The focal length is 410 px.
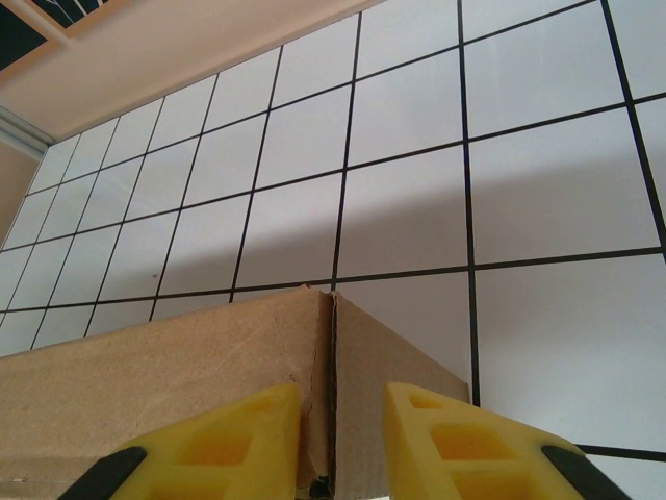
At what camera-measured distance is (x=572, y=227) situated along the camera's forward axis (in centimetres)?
24.0

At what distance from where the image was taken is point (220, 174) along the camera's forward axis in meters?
0.431

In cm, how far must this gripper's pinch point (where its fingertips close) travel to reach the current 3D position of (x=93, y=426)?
8.9

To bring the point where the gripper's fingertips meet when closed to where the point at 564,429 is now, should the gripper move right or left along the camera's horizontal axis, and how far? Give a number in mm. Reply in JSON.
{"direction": "right", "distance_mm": 114}

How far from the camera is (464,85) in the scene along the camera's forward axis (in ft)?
1.052

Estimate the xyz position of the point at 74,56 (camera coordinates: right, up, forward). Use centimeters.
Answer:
(-36.3, 27.7, 57.1)

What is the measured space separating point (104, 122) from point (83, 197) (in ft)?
0.473

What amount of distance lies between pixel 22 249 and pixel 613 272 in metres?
0.715

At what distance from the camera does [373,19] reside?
41.0 centimetres

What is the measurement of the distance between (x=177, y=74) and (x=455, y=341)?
20.87 inches

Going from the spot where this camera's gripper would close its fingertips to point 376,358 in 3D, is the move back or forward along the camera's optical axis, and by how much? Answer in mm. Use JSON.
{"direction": "forward", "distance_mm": 25}

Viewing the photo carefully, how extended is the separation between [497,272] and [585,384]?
0.249ft

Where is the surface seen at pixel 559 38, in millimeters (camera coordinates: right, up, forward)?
(165, 157, 296)

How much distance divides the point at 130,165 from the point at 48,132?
13.12 inches

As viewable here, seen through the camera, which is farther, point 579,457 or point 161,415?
point 161,415

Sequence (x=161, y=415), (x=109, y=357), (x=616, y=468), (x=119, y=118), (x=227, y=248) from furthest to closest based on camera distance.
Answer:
(x=119, y=118) > (x=227, y=248) > (x=616, y=468) > (x=109, y=357) > (x=161, y=415)

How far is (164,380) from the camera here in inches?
4.90

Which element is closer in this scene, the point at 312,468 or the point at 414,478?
the point at 414,478

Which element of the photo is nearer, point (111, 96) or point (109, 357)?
point (109, 357)

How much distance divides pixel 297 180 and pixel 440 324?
18.7 cm

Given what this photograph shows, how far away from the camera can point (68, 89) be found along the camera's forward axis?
0.631 m

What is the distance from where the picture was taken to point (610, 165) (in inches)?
9.60

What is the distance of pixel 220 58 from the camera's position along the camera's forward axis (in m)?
0.533

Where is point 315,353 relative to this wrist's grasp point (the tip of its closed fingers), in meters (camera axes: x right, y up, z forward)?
(-0.006, 0.010, 0.009)

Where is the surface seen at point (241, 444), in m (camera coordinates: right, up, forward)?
(-0.016, -0.033, 0.070)

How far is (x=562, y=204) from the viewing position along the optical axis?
0.816 ft

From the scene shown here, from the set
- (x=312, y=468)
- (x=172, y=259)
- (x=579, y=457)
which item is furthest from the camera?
(x=172, y=259)
